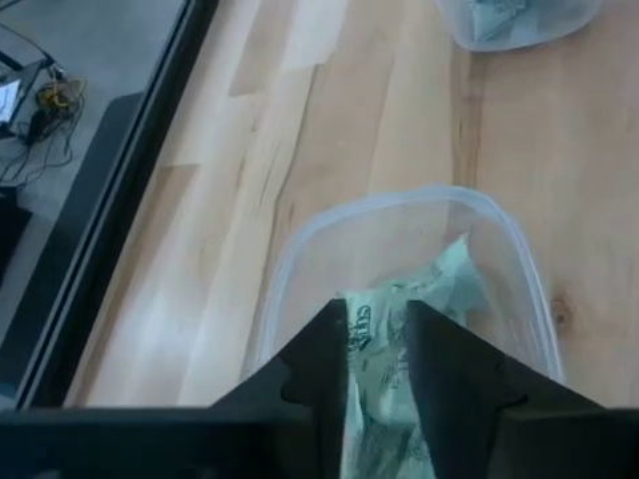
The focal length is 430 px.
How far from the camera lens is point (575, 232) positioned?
0.164m

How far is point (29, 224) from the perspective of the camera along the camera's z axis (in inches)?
87.60

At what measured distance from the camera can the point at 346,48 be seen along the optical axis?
0.272 meters

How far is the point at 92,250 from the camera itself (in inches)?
11.63

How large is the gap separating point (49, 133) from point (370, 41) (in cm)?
277.2

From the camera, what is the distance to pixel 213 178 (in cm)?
28.7

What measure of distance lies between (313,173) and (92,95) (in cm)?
261.9

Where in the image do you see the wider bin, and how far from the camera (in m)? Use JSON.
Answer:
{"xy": [401, 226], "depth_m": 0.204}

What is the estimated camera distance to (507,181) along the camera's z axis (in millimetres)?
186

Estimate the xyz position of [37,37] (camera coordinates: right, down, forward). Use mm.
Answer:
(-2036, -1461, 3196)

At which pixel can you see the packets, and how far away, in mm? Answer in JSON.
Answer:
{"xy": [453, 273], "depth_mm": 154}

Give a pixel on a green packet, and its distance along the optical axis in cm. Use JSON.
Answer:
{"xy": [373, 365], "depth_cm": 15.7}

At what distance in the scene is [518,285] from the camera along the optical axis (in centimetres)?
16.7

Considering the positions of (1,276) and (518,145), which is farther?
(1,276)

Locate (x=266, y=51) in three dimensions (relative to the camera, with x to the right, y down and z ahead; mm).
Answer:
(-38, -136, 313)

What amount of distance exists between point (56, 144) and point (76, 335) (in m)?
2.544

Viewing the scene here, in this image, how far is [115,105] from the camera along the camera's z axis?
7.345ft

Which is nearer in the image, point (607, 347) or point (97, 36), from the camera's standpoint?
point (607, 347)

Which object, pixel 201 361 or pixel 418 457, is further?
pixel 201 361

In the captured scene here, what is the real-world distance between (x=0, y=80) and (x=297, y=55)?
3.336 meters
